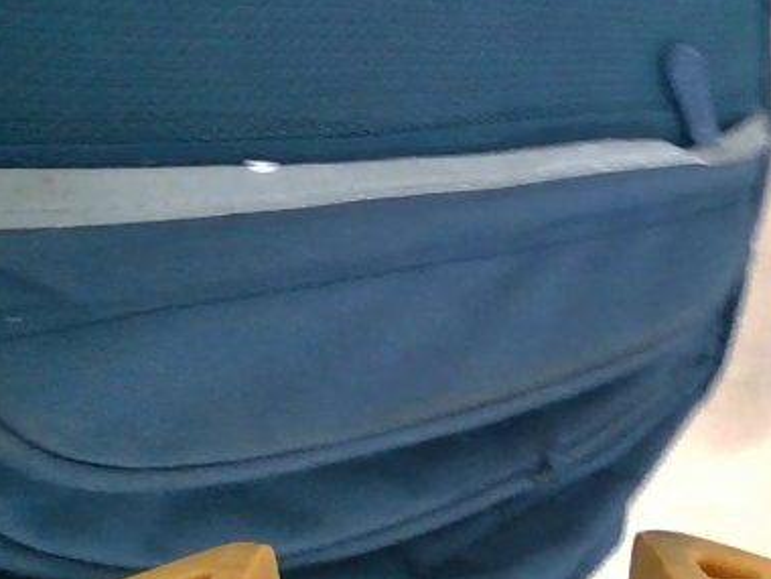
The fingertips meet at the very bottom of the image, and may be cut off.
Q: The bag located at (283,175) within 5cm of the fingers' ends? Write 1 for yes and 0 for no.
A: 0
